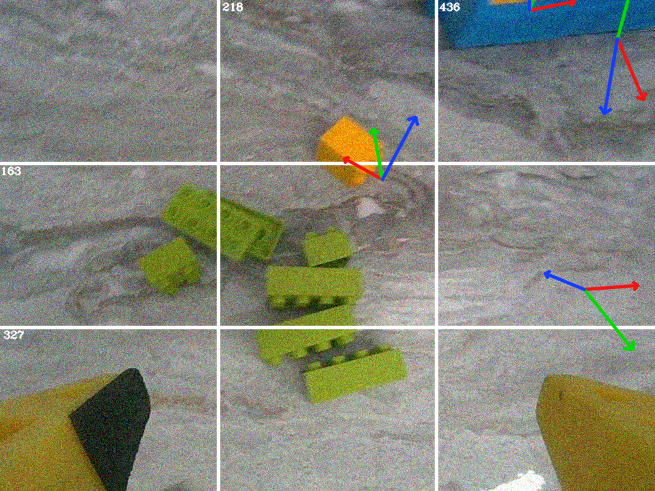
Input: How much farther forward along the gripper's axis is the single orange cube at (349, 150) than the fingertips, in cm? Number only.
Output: 23.6
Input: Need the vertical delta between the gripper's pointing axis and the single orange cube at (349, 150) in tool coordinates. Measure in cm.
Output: up by 0.6
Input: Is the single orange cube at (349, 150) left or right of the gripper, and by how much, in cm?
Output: right by 0.9
